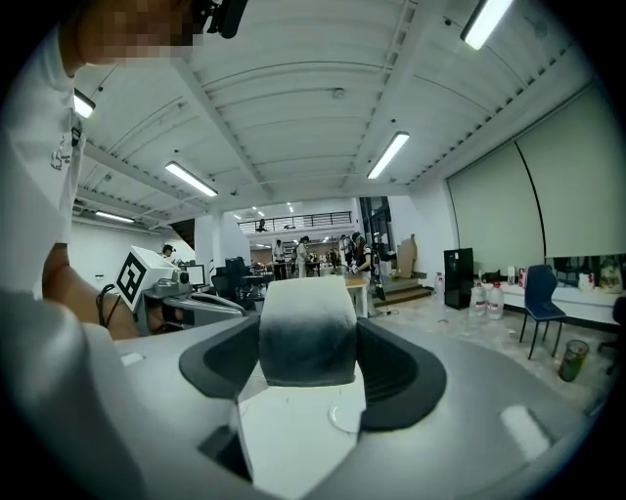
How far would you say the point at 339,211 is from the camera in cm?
517.9

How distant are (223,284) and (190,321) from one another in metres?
3.02

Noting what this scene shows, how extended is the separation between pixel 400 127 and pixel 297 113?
4.921ft

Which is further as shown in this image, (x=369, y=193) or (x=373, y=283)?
(x=369, y=193)

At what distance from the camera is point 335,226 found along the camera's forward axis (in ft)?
17.23

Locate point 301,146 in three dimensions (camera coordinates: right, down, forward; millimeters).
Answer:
(-119, -1597, 2103)

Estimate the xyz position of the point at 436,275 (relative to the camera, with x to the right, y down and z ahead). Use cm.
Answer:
(283.1, 65.2, 265.7)

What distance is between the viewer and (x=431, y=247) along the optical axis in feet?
10.13

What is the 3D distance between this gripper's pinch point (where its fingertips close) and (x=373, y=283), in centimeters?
271.4

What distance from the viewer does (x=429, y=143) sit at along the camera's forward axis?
6.074ft

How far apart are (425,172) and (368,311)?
3.54 m

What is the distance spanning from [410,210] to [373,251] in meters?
2.55

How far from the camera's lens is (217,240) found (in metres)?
3.63

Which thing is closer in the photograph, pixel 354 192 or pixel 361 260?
pixel 361 260

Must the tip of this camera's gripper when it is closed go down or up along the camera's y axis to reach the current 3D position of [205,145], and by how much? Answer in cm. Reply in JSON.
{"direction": "up", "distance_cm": 153.8}

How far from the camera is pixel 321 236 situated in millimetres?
5267

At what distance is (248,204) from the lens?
12.115ft

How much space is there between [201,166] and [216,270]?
196.7 centimetres

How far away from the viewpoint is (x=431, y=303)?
239.2 cm

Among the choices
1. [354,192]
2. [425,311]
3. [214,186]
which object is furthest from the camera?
[354,192]

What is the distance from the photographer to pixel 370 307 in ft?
7.94

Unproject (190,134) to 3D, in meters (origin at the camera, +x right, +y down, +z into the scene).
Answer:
(-1.586, -1.503, 1.356)

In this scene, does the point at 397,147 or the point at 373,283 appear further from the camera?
the point at 373,283

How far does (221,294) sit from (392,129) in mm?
3999

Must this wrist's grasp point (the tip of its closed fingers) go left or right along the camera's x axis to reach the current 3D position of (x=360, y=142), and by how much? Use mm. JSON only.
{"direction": "right", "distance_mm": 832}

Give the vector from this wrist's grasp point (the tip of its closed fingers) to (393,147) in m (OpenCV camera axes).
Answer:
(1.185, -1.433, 1.566)

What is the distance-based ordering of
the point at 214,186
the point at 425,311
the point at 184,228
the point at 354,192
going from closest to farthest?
the point at 425,311 → the point at 214,186 → the point at 354,192 → the point at 184,228
